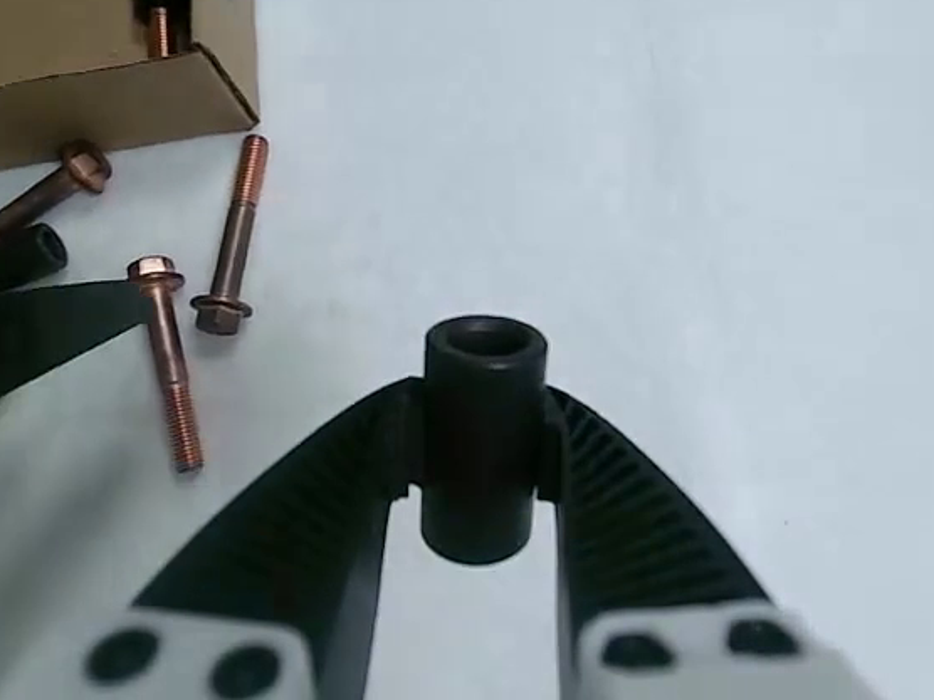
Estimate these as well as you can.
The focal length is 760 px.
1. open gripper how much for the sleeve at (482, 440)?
0.021 m
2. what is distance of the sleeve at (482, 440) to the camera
0.126 m
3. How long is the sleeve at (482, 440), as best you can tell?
0.044 m
